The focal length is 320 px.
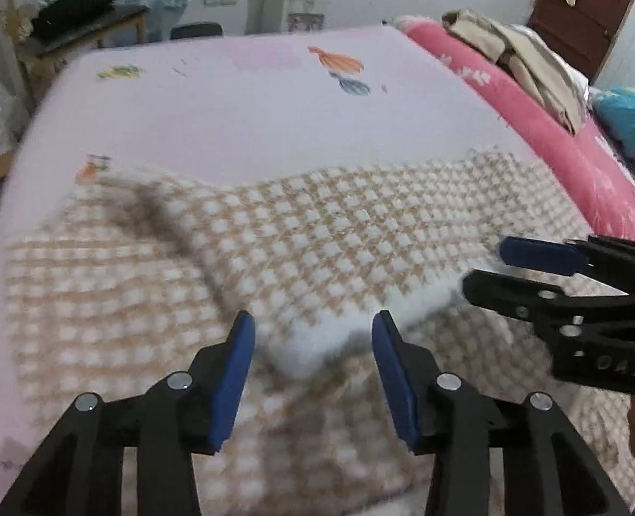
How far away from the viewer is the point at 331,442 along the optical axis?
0.117m

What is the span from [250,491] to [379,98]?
0.378 metres

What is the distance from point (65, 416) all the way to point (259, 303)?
0.321ft

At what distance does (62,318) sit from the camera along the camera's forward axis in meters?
0.113

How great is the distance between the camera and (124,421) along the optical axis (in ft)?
0.207

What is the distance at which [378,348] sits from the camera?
108 mm

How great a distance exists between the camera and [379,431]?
12.1 centimetres

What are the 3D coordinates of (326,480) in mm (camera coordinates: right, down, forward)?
(4, 88, 105)

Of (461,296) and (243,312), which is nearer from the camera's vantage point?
(243,312)

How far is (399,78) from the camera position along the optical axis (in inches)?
14.83

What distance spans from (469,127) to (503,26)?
1.253 feet

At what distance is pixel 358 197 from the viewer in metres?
0.184

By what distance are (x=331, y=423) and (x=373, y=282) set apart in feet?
0.223

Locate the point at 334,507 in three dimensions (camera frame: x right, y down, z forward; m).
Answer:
(0.008, 0.099, 0.100)

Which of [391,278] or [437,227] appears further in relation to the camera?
[437,227]

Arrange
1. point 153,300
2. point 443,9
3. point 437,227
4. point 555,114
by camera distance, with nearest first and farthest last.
point 153,300, point 437,227, point 555,114, point 443,9

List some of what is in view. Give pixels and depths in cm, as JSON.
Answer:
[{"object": "large tan-and-white checked garment", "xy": [309, 232], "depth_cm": 16.6}, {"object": "wooden chair", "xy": [83, 24], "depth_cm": 56.4}, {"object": "rolled pink blanket", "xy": [560, 161], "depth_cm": 32.5}, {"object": "pink bed sheet", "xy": [225, 100], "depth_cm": 28.6}]

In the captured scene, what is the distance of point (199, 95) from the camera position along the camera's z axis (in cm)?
28.6
